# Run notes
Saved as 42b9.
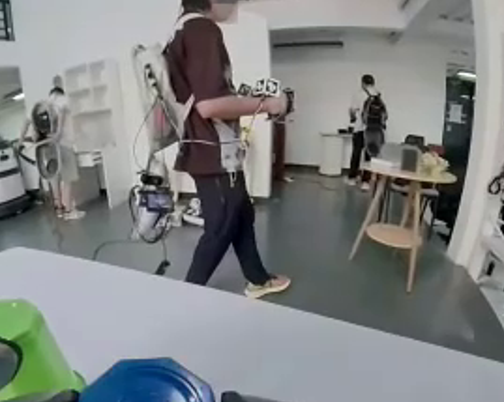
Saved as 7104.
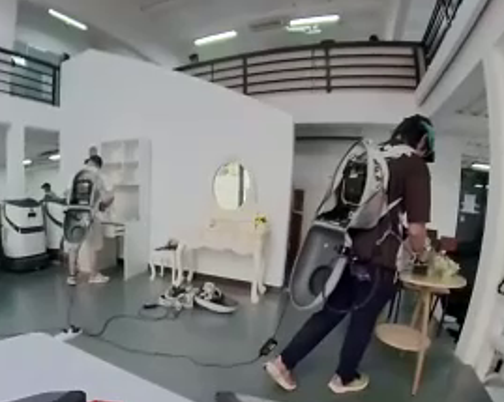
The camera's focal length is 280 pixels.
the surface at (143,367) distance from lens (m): 1.6
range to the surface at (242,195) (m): 3.6
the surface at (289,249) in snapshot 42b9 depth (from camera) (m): 2.4
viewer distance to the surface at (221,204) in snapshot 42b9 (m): 1.2
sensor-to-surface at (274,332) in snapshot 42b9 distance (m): 0.3
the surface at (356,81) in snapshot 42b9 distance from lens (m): 5.4
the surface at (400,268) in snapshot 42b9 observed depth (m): 2.2
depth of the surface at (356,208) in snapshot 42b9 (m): 3.6
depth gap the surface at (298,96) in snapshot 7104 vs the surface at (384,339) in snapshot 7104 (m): 3.1
